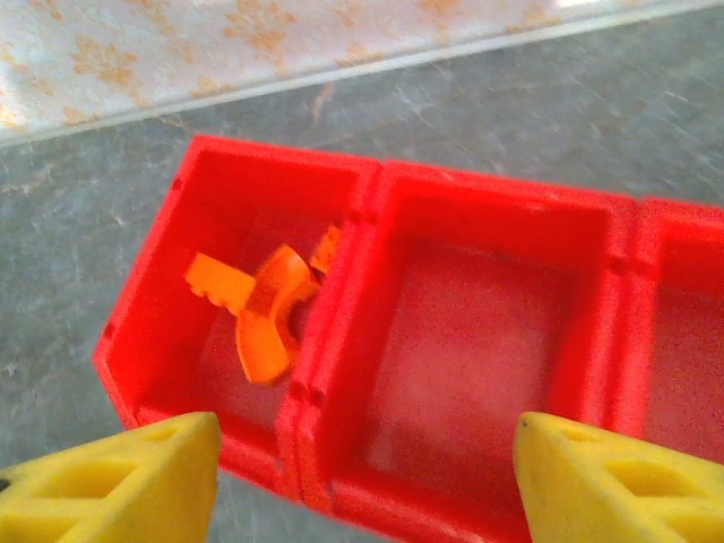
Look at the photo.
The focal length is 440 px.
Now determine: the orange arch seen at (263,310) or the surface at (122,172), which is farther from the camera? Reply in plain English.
It's the surface at (122,172).

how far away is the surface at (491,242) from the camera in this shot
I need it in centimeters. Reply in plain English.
Its depth is about 26.3 cm.

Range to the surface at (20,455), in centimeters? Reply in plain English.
The depth is 30.9 cm.

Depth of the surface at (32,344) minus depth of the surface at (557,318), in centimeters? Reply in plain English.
It's 8.2 cm farther away.

